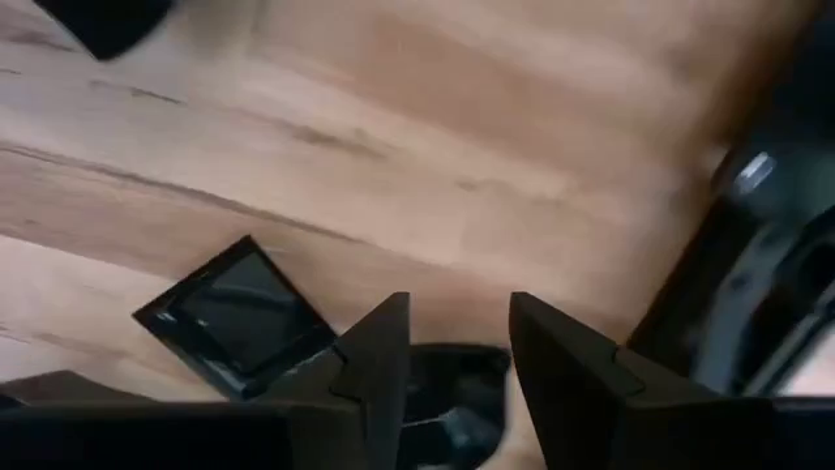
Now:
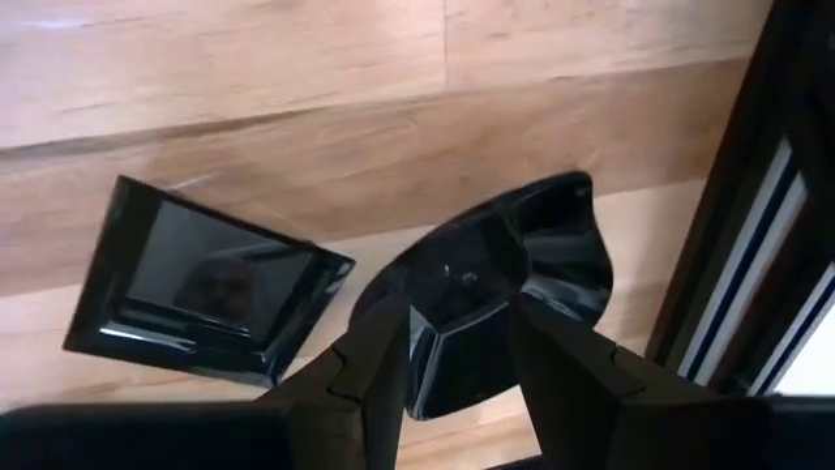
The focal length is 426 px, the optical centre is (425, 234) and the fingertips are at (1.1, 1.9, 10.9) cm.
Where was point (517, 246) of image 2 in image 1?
[451, 380]
